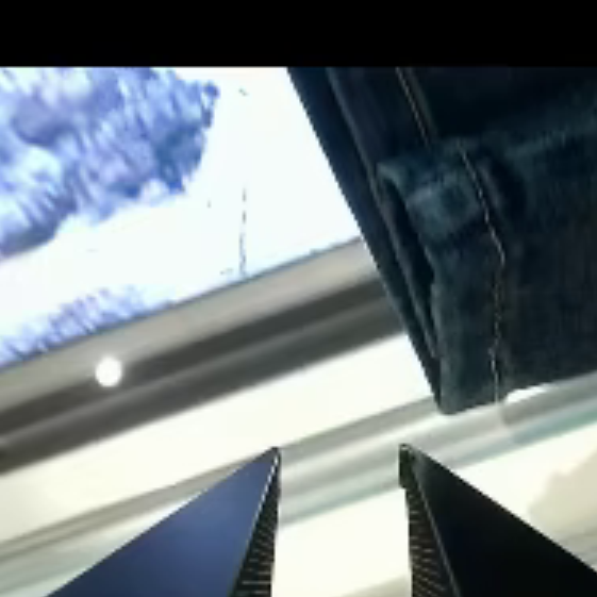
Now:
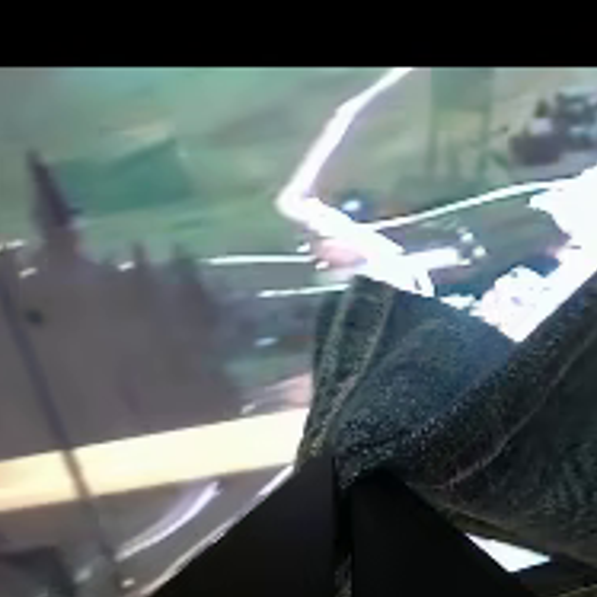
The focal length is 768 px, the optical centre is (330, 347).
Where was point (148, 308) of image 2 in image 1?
out of view
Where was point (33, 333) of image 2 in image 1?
out of view
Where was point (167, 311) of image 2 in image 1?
out of view
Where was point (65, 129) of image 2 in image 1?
out of view
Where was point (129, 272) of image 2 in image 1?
out of view
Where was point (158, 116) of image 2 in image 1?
out of view
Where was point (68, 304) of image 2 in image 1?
out of view
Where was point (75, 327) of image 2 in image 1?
out of view
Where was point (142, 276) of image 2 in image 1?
out of view
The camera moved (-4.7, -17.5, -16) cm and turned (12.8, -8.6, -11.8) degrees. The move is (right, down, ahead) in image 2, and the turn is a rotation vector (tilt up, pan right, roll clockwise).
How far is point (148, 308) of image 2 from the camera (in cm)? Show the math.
Match in image 1: out of view, so can't triangulate
Depth: about 30.7 cm
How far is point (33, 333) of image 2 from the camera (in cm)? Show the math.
Match in image 1: out of view, so can't triangulate
Depth: about 31.2 cm
